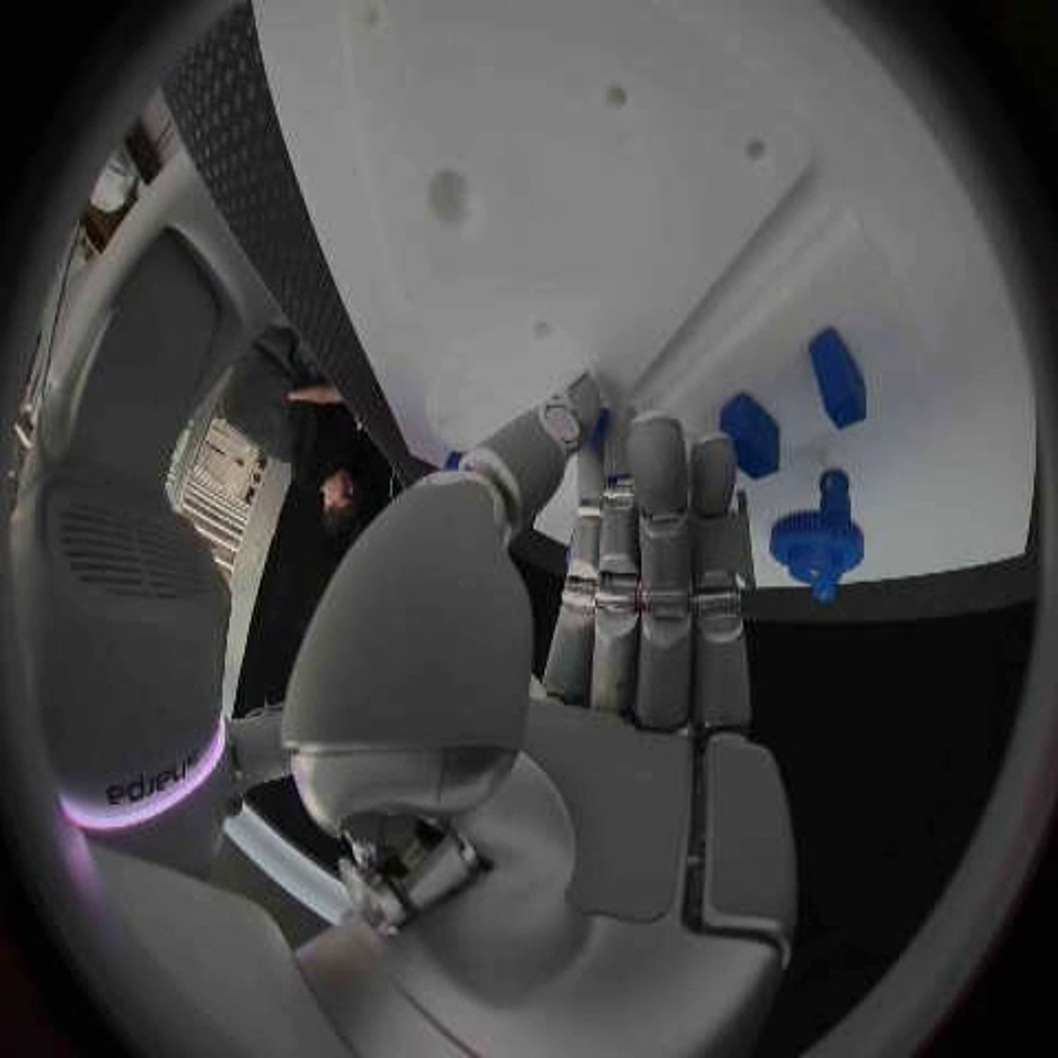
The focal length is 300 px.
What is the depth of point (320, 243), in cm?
9.3
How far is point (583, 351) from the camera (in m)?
0.107
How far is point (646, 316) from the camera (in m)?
0.081
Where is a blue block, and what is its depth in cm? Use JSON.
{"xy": [754, 435], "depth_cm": 8.2}
